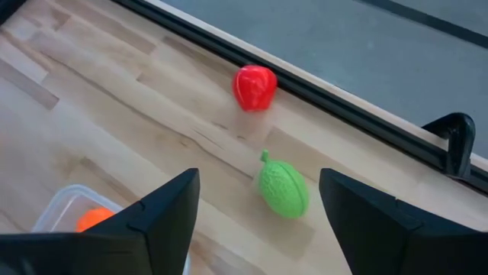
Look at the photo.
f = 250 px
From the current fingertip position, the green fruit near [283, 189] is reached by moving 3.4 cm right, 9.5 cm down and 14.2 cm forward.
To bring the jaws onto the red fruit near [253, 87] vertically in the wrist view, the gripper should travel 0.5 cm up.
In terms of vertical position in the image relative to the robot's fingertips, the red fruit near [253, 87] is further up.
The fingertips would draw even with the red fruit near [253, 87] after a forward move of 21.7 cm.
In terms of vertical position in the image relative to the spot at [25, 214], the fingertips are further up.
